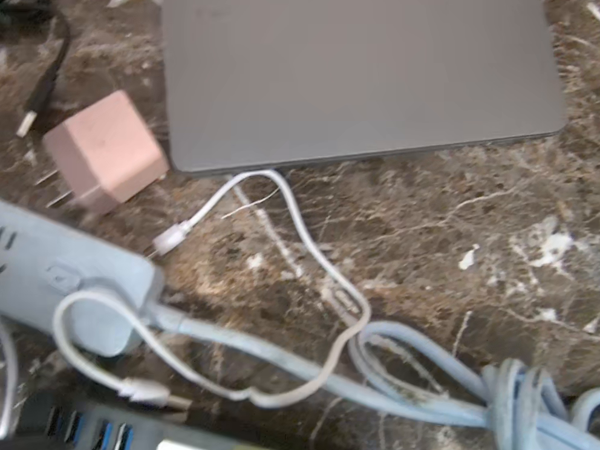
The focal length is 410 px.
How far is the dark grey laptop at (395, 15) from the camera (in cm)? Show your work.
Actual span ≈ 21.1 cm
Opposite edges: (163, 31), (541, 6)
Span in pixels = √((541 - 163)² + (31 - 6)²) = 379 px
Distance from the camera = focal length · actual span / span in pixels = 410 · 21.1 / 379 = 22.8 cm
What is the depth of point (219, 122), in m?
0.214
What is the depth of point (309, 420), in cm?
20.4
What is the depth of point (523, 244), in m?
0.219
